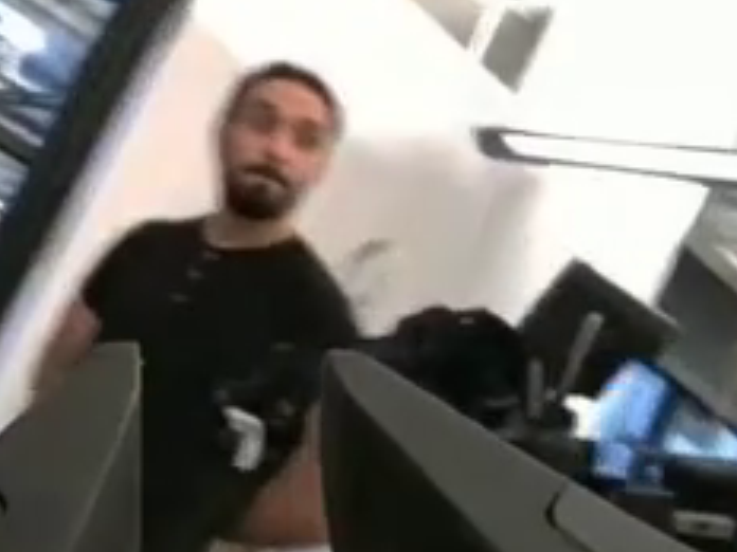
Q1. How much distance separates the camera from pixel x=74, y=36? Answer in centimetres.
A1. The depth is 324.1 cm.

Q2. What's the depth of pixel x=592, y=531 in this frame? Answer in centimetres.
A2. It's 7.4 cm away.

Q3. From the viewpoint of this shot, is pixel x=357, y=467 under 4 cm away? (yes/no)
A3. no

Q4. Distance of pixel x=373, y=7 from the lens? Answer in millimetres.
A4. Maybe 3345 mm.

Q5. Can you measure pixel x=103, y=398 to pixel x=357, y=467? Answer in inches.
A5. Just about 0.9 in.

